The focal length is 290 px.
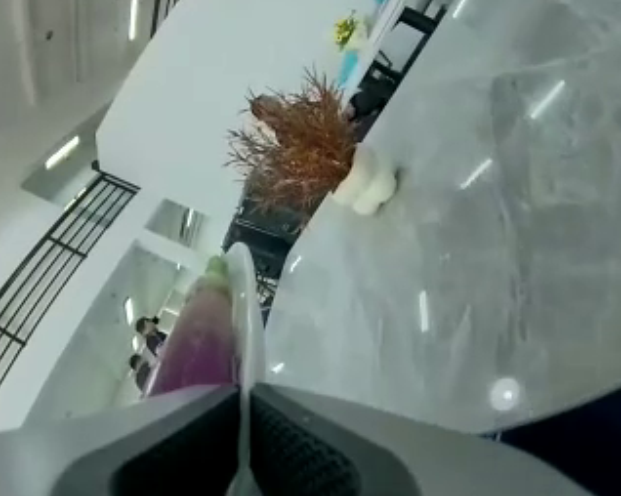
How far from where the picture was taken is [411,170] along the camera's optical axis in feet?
1.50

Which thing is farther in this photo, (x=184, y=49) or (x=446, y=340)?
(x=184, y=49)

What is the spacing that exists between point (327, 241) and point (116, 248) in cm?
441.4

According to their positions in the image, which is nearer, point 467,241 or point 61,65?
point 467,241

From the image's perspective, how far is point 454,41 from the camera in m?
0.45

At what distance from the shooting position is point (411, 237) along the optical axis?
1.260 ft

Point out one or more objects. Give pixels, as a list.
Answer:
- eggplant (196, 340)

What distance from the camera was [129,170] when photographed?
441.3 centimetres

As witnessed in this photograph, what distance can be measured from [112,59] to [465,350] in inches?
369.02

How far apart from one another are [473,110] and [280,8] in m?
3.16

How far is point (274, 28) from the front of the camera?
8.743 ft

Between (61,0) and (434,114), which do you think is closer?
(434,114)

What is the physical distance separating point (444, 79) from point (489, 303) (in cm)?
39.5

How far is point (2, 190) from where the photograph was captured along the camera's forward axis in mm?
3416

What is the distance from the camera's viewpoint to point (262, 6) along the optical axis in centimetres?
251.2

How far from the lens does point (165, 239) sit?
441.2 centimetres

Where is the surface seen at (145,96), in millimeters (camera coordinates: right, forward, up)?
(-2188, 3359, 2119)

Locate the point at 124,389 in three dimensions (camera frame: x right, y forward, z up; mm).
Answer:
(-4399, 5833, -3532)
